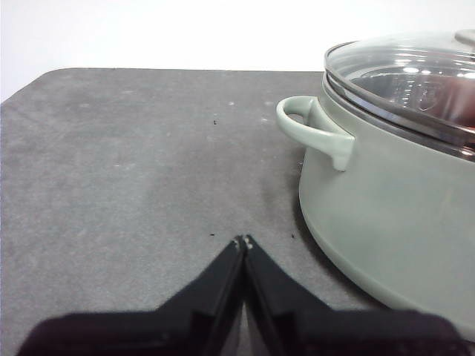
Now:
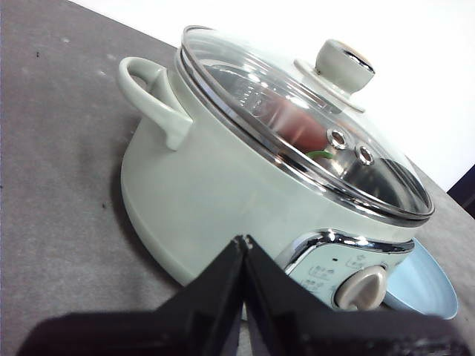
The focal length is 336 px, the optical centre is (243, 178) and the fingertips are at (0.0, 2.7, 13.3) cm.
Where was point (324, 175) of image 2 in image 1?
out of view
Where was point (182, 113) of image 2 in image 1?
[342, 133]
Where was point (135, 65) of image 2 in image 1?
[289, 104]
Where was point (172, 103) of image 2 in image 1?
[330, 127]
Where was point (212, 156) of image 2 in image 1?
[384, 167]
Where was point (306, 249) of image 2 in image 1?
out of view
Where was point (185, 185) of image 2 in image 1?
[363, 202]
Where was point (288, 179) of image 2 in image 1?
out of view
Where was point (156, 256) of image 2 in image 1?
[353, 278]
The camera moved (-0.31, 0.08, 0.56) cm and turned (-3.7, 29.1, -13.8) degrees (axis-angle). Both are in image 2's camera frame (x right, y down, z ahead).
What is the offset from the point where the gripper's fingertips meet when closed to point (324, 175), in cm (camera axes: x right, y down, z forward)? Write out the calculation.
In image 1: out of view, so can't triangulate
Depth by eye ≈ 18.4 cm
Right of the camera = (x - centre x) · depth / focal length = (324 - 243) · 18.4 / 336 = 4.4 cm
Down from the camera = (y - centre y) · depth / focal length = (175 - 178) · 18.4 / 336 = -0.2 cm
Offset = (right, down, depth) - fingertips = (4.4, -0.2, 18.4) - (0.0, 2.7, 13.3) = (4.4, -2.9, 5.1) cm
Is that point where the fingertips would close? no
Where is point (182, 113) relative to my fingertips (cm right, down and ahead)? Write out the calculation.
In image 1: (342, 133)
Lens distortion: small
With the camera's turn undone = (342, 133) rotated by (3.7, -29.1, 13.8) degrees = (180, 116)
Parallax in y = 116 - 113 = 3 px, too small to triangulate
Depth by eye ≈ 20.6 cm
Right of the camera = (x - centre x) · depth / focal length = (182 - 243) · 20.6 / 336 = -3.7 cm
Down from the camera = (y - centre y) · depth / focal length = (113 - 178) · 20.6 / 336 = -4.0 cm
Offset = (right, down, depth) - fingertips = (-3.7, -4.0, 20.6) - (0.0, 2.7, 13.3) = (-3.7, -6.7, 7.3) cm
Is that point where the fingertips would close? no
